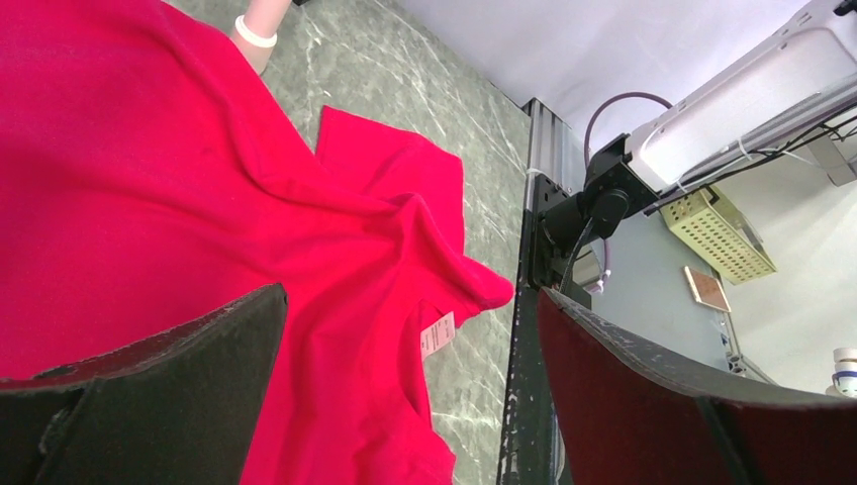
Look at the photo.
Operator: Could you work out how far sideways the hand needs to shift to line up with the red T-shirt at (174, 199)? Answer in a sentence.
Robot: I need to move sideways to line up with the red T-shirt, and the move is 0.167 meters left.
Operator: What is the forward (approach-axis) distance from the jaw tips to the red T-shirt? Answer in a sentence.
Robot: The axial distance from the jaws to the red T-shirt is 0.127 meters.
